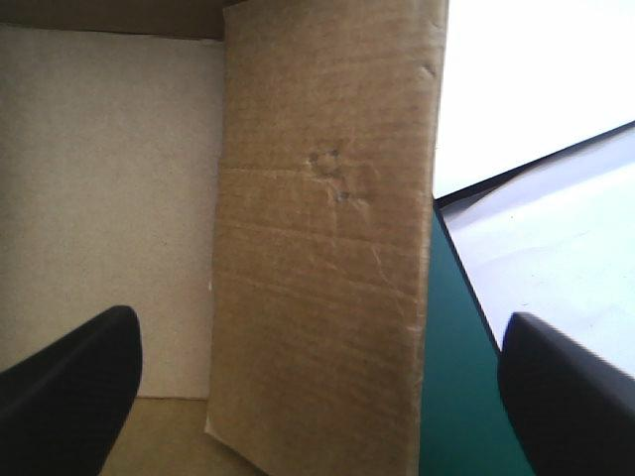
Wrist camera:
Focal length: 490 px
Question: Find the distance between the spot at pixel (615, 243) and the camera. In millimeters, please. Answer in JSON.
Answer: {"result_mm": 287}

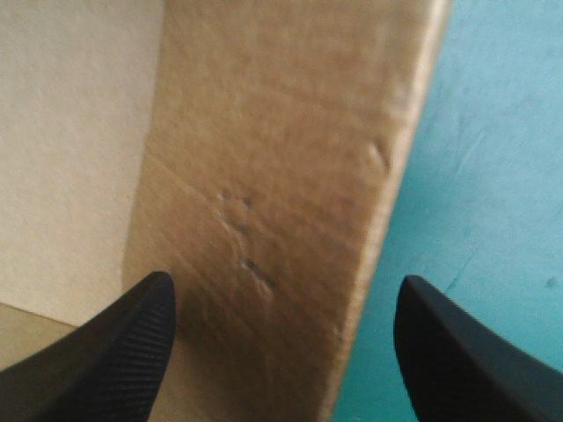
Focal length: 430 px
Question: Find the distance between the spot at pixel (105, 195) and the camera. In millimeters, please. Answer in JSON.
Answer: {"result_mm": 200}

